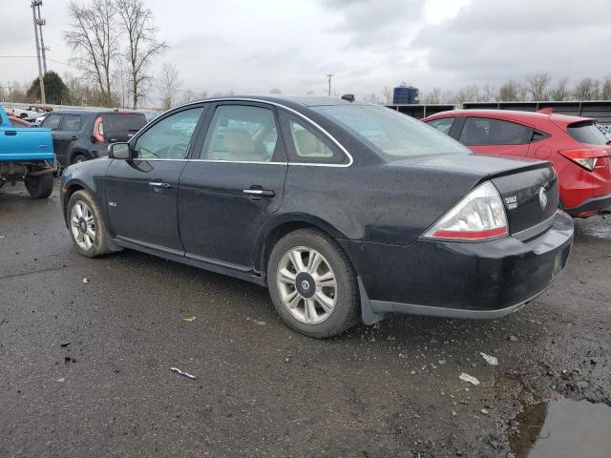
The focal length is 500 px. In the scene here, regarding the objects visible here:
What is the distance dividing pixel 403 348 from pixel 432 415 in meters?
0.74

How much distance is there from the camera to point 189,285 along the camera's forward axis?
452 cm

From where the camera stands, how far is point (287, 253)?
11.2 feet

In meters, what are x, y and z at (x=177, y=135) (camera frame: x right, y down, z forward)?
(-1.11, -0.80, 4.34)

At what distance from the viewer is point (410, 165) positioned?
9.82 feet

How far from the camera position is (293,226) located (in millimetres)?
3400

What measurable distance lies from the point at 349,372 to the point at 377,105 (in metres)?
2.37

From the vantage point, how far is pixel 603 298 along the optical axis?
167 inches

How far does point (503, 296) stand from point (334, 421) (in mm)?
1126

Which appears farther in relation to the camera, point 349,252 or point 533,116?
point 533,116

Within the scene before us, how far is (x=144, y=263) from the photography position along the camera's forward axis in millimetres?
5191

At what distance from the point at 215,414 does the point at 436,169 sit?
70.9 inches

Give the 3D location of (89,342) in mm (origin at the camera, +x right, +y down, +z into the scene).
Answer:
(-1456, 762, 3393)

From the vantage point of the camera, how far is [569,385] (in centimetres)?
289

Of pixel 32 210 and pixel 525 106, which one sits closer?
pixel 32 210

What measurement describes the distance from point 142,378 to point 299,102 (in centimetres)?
213

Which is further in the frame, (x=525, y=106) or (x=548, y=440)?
(x=525, y=106)

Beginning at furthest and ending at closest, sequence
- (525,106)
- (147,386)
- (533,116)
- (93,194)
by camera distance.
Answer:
(525,106), (533,116), (93,194), (147,386)

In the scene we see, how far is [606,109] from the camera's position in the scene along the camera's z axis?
72.2ft

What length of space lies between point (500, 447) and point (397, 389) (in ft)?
2.07

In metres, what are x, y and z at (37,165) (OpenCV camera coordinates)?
(-4.73, -1.12, 8.90)

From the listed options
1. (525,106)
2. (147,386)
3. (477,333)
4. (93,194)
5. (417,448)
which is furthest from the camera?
(525,106)

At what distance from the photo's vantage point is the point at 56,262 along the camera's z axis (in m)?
5.22
